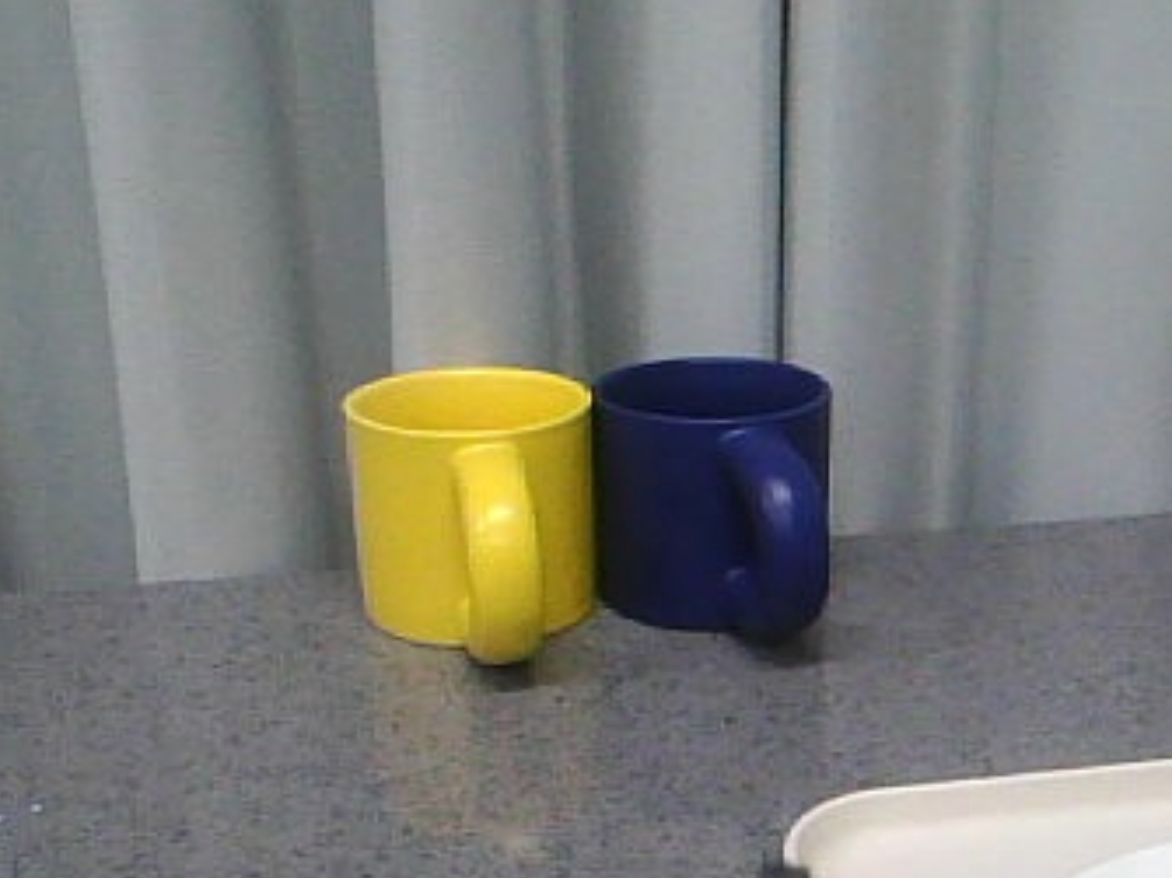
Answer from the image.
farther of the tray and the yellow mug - the yellow mug
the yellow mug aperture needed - 3.3 inches
